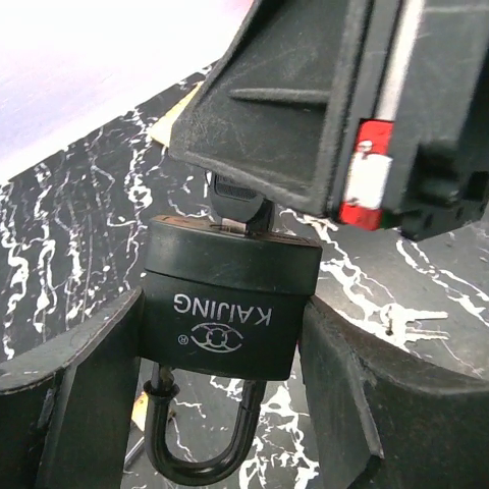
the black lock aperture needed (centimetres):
5.2
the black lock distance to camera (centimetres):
12.5
